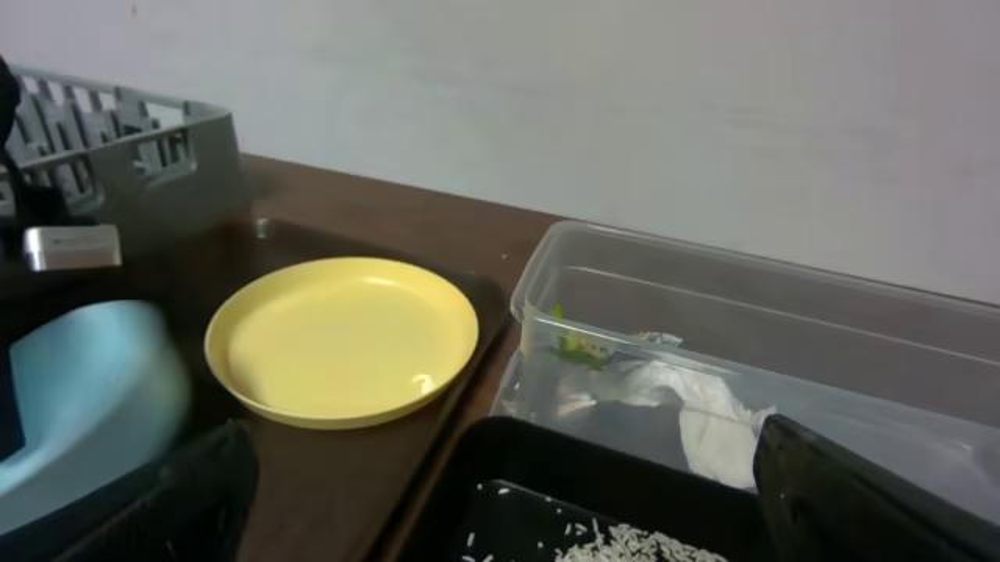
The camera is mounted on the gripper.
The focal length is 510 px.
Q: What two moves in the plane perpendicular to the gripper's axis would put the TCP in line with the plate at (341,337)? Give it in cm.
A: 11.6 cm to the left, then 12.4 cm down
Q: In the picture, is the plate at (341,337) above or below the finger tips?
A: above
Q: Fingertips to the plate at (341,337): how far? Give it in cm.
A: roughly 30.2 cm
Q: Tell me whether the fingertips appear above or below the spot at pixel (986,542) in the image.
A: above
